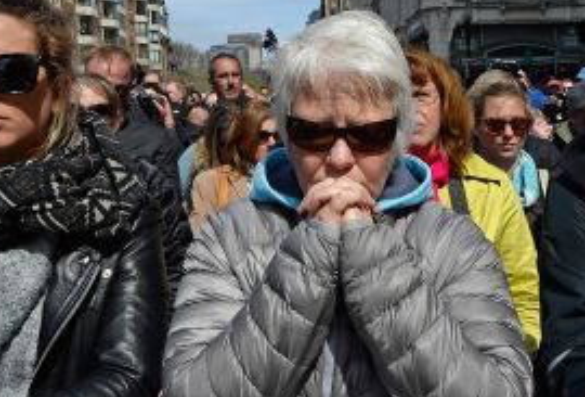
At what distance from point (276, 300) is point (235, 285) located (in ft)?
0.87

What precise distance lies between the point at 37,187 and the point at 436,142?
6.28 feet

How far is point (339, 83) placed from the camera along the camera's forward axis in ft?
6.61

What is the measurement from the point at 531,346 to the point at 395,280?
1308 mm

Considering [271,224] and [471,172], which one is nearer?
[271,224]

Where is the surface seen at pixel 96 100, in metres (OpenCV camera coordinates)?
(-1.10, -0.56, 5.13)

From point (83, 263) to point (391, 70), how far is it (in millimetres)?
823

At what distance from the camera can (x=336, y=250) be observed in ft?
5.66

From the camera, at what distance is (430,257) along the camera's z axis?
6.30 feet

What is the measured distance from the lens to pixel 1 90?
217cm

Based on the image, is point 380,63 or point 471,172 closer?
point 380,63

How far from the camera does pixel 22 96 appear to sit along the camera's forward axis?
86.8 inches

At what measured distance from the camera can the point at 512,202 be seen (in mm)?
3301

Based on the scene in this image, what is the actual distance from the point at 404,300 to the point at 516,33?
130 feet

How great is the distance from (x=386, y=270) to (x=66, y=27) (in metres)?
1.22

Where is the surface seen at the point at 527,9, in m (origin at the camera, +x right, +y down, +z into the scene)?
(10.55, -8.45, 38.82)

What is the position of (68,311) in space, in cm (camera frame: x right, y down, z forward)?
(-48, 24, 199)

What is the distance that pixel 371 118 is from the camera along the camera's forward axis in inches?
79.2

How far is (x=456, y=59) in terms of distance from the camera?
39621 millimetres

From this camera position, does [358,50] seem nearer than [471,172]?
Yes

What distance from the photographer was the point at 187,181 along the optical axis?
230 inches
